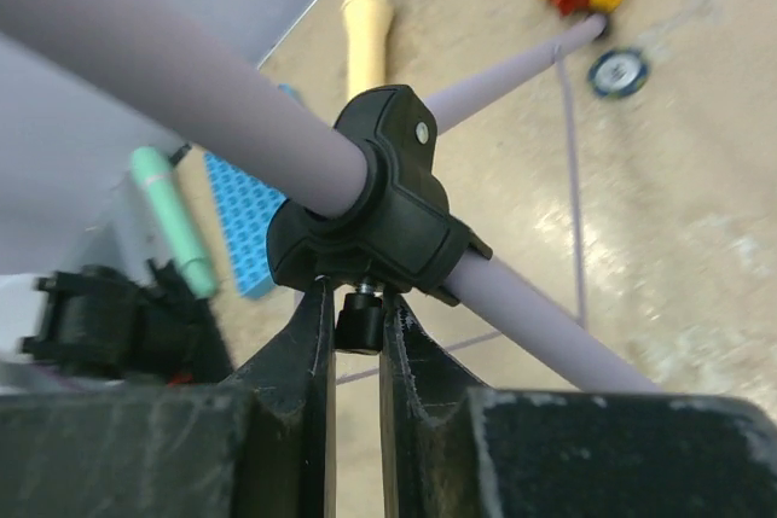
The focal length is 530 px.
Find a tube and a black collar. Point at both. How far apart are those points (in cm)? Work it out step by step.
Tube: at (146, 60), depth ~ 7.9 cm
Black collar: at (376, 216), depth ~ 12.1 cm
Difference in the image plane ~ 4.2 cm
Depth difference = 12.1 - 7.9 = 4.2 cm
Total distance = sqrt(difference in the image plane**2 + depth difference**2) = sqrt(4.2**2 + 4.2**2) = 5.9 cm
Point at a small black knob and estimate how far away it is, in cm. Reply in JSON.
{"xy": [360, 324], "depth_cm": 12.5}
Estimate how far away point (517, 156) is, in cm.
38.8
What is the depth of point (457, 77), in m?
0.442
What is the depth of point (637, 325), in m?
0.309
